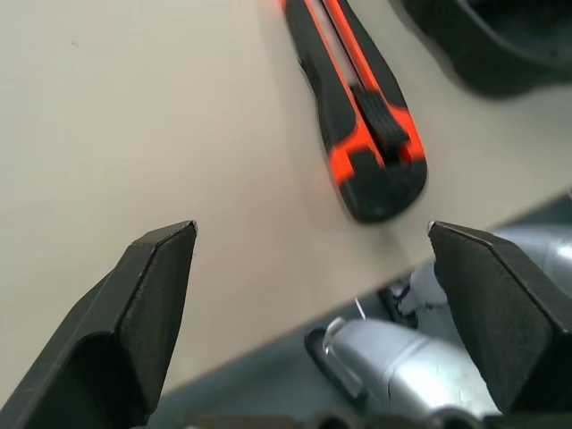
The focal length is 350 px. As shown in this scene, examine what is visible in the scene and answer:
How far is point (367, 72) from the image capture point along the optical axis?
0.513ft

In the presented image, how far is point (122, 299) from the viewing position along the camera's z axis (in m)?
0.062

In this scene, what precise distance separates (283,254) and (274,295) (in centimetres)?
1.6

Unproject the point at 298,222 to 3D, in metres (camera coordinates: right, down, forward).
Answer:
(0.005, 0.003, 0.141)

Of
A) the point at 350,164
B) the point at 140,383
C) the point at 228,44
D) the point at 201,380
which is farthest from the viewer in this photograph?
the point at 228,44

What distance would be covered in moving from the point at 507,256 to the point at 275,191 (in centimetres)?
9.0

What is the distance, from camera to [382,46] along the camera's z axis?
0.586 ft

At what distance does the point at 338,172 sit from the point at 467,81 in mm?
88

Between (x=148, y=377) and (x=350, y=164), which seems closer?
(x=148, y=377)

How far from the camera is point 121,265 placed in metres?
0.070

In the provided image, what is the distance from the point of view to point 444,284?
3.62 inches

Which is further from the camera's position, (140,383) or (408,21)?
(408,21)

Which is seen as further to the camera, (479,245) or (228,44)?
(228,44)

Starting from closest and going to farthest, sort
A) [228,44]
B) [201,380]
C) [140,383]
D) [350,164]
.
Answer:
[140,383] < [201,380] < [350,164] < [228,44]

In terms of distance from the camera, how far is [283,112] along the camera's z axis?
0.159m

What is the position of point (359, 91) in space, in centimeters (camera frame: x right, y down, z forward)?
(3.2, -5.4, 15.3)

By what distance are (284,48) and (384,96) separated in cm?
5.6

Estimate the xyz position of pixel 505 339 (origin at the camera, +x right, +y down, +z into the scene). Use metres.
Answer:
(0.043, 0.024, 0.069)

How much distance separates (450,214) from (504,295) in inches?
3.50

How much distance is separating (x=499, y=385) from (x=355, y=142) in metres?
0.097

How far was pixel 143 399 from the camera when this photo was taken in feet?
0.217

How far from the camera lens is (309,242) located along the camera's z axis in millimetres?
139

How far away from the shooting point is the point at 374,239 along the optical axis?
14.3cm
